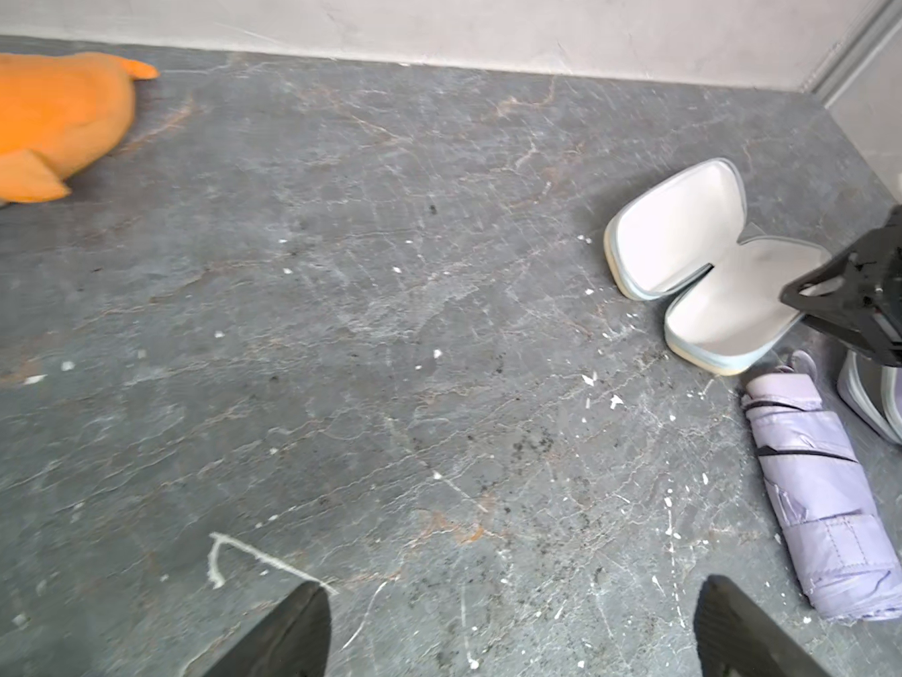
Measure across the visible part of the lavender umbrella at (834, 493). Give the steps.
Physical size ~ 6.6 cm
Edges: (777, 517), (867, 481)
Size in pixels = sqrt((867 - 777)**2 + (517 - 481)**2) = 97 px
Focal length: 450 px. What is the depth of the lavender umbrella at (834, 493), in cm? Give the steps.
Depth = focal length * physical size / size in pixels = 450 * 6.6 / 97 = 30.6 cm
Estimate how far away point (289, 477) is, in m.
0.253
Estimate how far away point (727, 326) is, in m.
0.366
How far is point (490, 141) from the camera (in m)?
0.421
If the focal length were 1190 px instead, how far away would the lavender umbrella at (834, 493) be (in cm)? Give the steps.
Depth = focal length * physical size / size in pixels = 1190 * 6.6 / 97 = 81.0 cm
